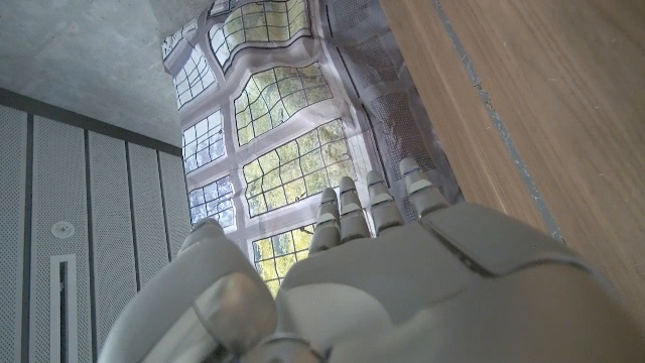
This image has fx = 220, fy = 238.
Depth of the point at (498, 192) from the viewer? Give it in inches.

13.8 in

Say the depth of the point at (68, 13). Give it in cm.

83.0 cm

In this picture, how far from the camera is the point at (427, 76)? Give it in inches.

18.8 in

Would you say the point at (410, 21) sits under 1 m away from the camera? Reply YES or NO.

YES

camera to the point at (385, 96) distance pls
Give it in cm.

57.4 cm

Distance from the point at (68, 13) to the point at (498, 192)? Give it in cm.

142.8 cm

